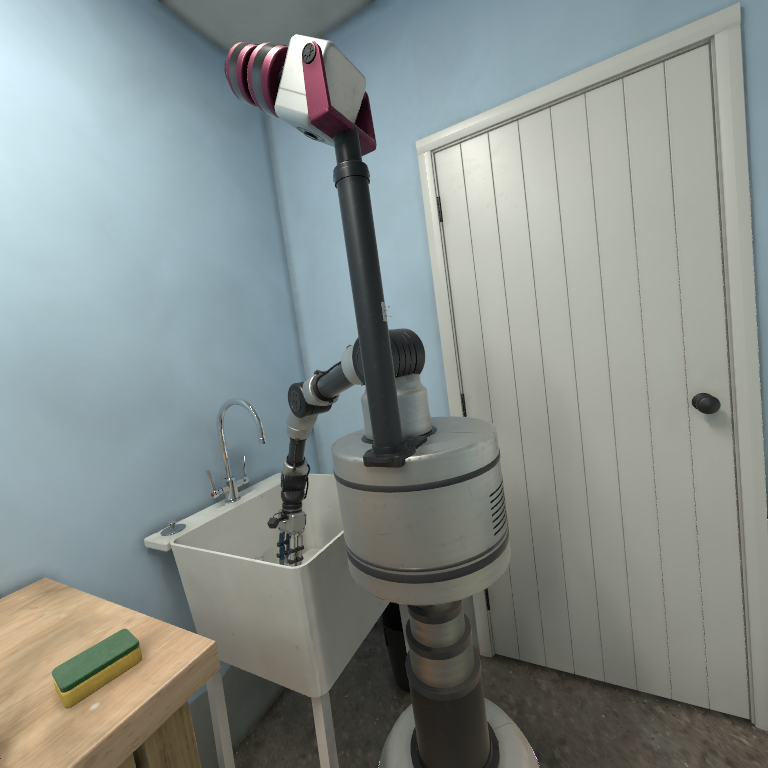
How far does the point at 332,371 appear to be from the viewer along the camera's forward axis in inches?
35.26

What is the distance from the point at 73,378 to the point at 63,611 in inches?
21.76

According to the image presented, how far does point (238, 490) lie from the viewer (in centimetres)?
139.4

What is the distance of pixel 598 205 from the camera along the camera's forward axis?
1151 mm

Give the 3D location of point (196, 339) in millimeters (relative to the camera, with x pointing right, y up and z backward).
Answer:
(-655, 155, -1293)

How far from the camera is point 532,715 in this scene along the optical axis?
1.269 m

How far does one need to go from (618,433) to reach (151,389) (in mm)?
1494

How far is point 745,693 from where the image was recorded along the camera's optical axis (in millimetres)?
1149

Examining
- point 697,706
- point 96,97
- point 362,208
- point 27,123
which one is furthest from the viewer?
point 697,706

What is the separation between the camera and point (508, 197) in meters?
1.265

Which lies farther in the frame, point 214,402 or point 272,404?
point 272,404

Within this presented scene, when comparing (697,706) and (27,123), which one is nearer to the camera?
(27,123)

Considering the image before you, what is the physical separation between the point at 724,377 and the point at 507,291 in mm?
671

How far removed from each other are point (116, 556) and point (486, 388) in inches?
49.97

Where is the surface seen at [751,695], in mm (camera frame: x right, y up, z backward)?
(1132, -960, -1141)

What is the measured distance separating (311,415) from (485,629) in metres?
1.207

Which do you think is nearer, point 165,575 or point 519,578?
point 165,575

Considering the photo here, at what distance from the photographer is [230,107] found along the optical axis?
1513 millimetres

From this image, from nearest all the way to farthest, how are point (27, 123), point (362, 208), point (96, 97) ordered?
point (362, 208)
point (27, 123)
point (96, 97)

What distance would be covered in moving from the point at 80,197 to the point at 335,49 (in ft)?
2.957

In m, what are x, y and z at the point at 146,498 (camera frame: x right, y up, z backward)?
(-0.709, -0.342, -1.106)

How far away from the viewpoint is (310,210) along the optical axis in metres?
1.639

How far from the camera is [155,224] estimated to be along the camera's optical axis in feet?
3.934
